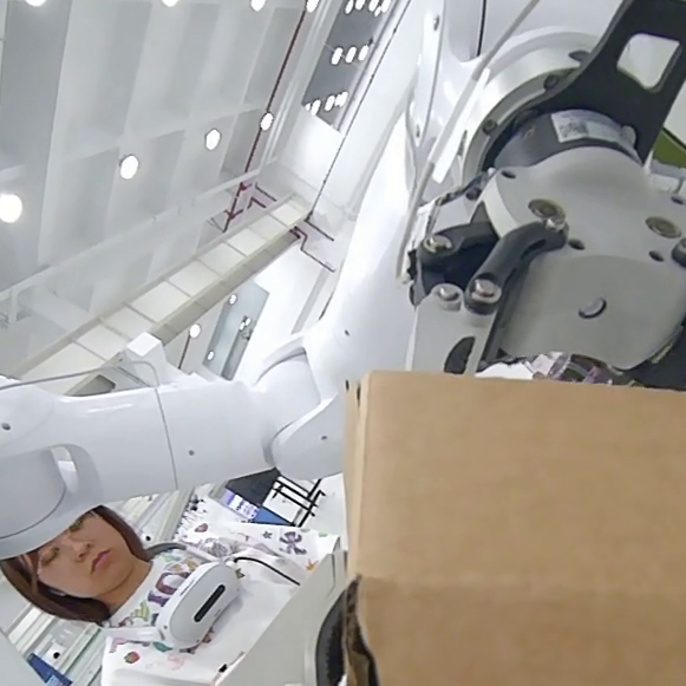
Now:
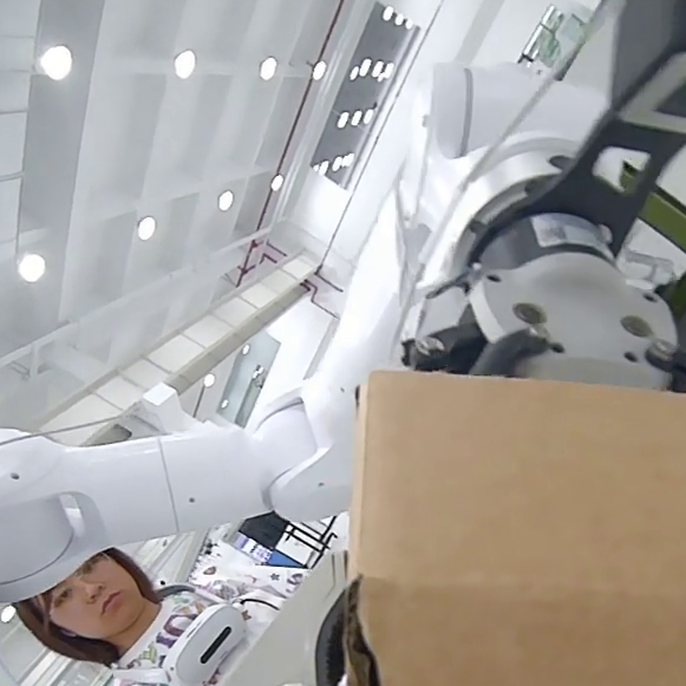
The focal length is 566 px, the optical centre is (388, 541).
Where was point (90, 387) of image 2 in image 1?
[71, 336]
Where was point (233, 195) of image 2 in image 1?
[220, 134]
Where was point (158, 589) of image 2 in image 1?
[148, 547]
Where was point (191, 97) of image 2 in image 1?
[178, 27]
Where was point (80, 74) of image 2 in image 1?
[60, 1]
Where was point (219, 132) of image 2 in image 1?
[206, 66]
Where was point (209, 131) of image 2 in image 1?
[196, 64]
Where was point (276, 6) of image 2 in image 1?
out of view
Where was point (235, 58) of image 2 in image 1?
out of view
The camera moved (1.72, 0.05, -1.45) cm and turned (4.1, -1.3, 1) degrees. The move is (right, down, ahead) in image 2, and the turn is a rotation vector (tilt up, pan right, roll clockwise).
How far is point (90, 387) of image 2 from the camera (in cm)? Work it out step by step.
Same point in image 1: (71, 336)
Lens distortion: too large to triangulate
Depth by eye ≈ 539.0 cm
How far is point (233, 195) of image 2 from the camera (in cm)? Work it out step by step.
Same point in image 1: (220, 134)
Lens distortion: too large to triangulate
Depth by eye ≈ 595.1 cm
